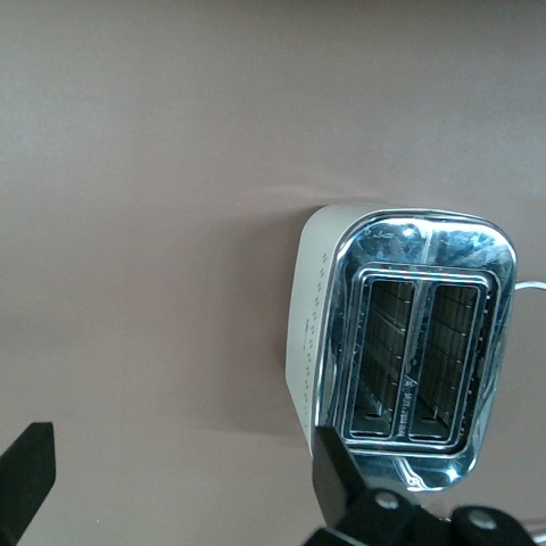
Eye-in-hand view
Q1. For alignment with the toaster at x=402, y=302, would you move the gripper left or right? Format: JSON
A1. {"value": "right"}

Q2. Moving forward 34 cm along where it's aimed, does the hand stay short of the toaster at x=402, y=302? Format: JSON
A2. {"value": false}

